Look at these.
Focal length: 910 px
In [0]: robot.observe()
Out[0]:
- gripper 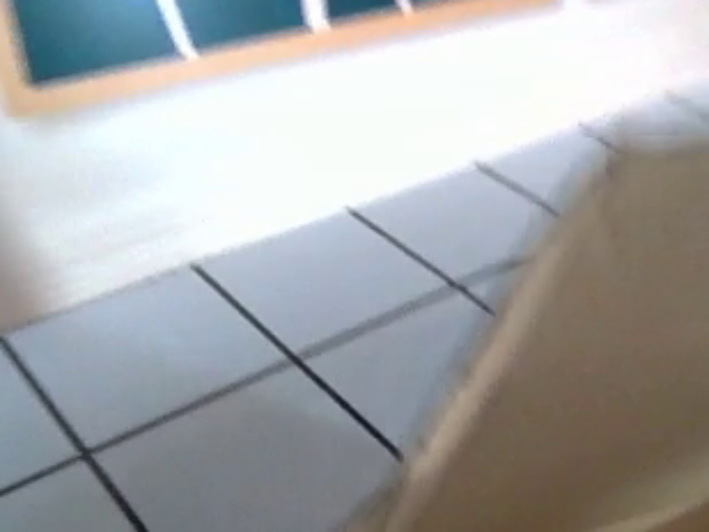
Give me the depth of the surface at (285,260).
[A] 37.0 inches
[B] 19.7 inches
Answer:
[B]
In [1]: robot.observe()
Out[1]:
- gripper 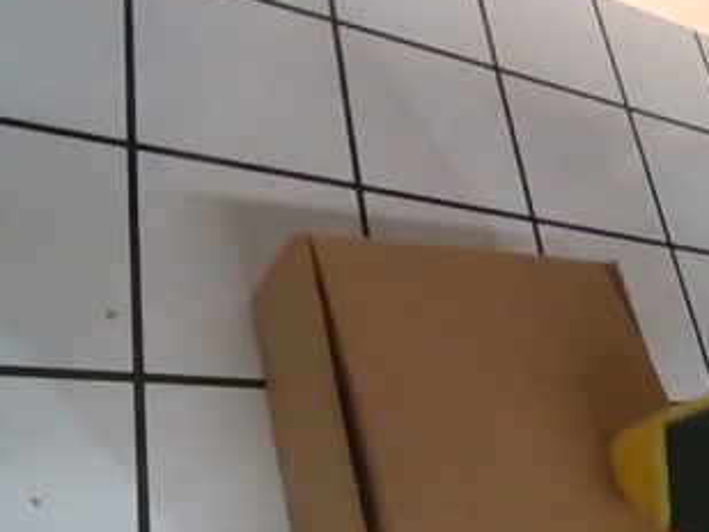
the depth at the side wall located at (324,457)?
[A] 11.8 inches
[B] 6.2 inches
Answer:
[A]
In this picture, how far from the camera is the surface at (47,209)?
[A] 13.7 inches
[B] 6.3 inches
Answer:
[A]
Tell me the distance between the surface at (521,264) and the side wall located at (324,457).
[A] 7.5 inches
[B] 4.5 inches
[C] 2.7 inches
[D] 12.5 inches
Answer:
[B]
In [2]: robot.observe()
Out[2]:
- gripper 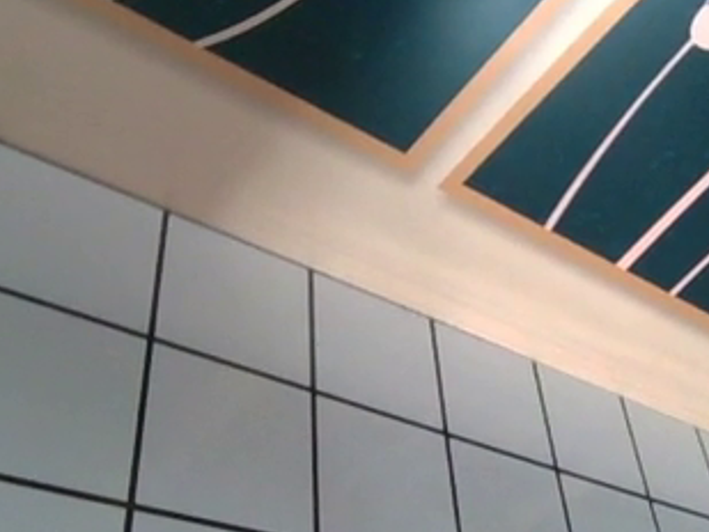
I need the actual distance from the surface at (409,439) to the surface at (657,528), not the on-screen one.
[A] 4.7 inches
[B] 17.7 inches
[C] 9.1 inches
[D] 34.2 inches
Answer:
[C]
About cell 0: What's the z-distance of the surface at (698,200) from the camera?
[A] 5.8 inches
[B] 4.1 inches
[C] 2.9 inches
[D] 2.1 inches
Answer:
[B]
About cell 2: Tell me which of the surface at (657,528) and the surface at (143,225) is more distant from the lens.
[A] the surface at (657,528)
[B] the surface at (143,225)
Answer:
[A]
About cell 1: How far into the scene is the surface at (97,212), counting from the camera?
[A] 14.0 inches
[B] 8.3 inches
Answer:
[A]
